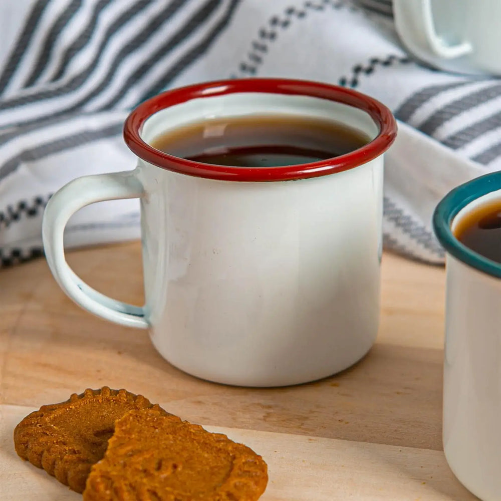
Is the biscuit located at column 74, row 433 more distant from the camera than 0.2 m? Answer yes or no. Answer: Yes
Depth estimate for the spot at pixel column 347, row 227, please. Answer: 0.333 m
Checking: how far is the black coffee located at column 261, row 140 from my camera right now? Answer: 0.365 m
